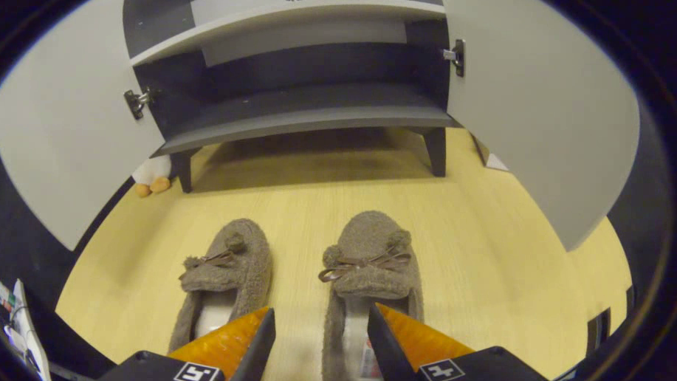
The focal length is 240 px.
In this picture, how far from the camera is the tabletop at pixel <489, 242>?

0.264 m

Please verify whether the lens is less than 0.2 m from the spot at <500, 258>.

Nope

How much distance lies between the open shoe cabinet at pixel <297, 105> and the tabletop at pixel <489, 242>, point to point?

0.358 m

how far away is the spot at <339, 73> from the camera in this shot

0.471 m

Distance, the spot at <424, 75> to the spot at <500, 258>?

0.368 m

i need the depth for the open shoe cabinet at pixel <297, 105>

0.346 m

